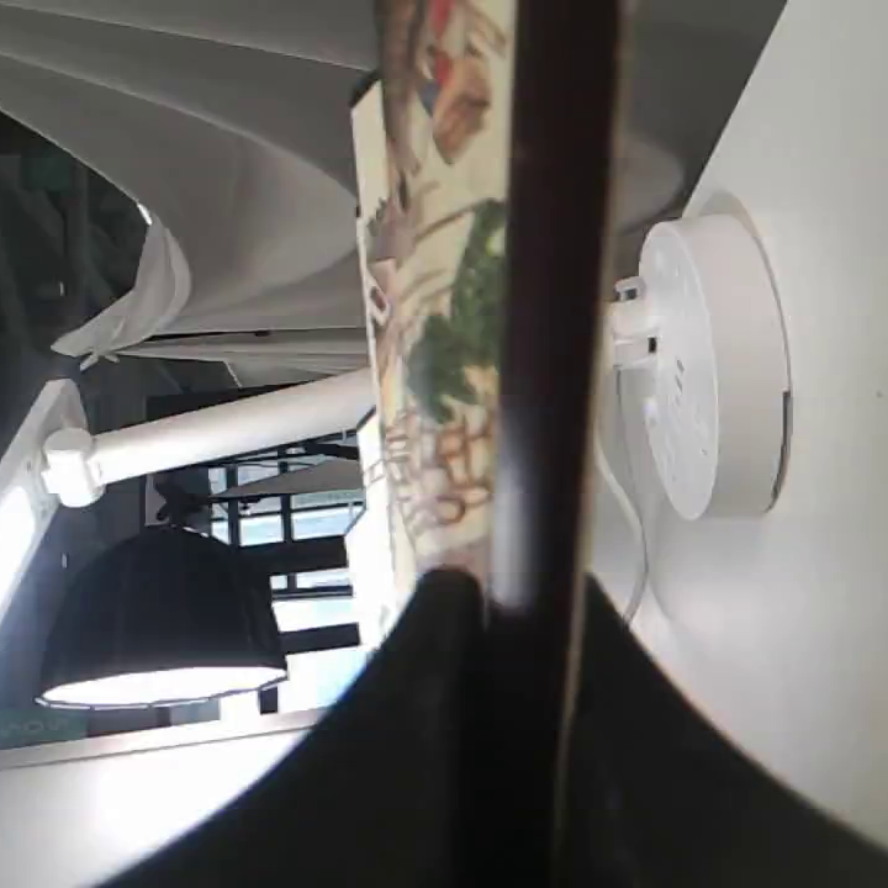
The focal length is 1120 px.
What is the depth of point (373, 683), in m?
0.09
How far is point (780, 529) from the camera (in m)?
0.50
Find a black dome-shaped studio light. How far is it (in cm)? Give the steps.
Position in the image: (163, 639)
Edge pixels: (142, 533), (166, 705)
Apparent size = sqrt((166 - 142)^2 + (705 - 533)^2) = 174 px
Physical size: about 52.4 cm
Distance from the camera = focal length * physical size / apparent size = 1120 * 52.4 / 174 = 337.3 cm
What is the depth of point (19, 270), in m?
5.26
